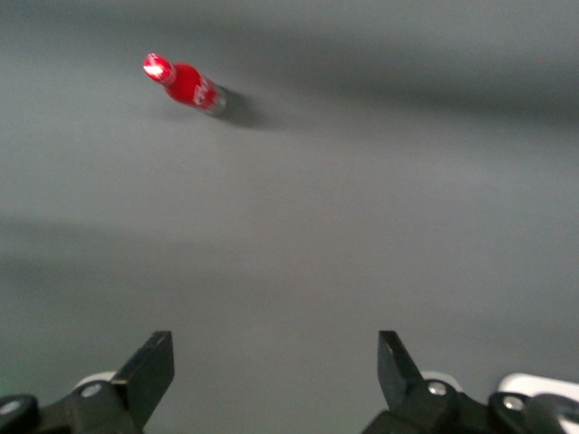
### depth of the coke bottle near column 186, row 83
[centimetres]
45.6

### Say the depth of the point at column 69, row 297. [centimetres]
63.7

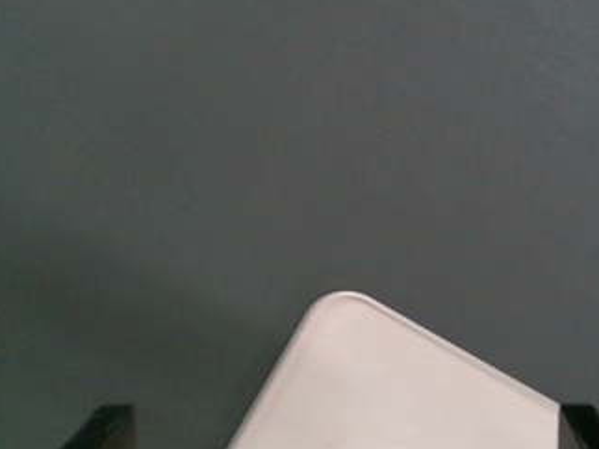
### depth of the point at column 446, row 104
[centimetres]
55.2

### Say the depth of the point at column 30, row 93. [centimetres]
59.1

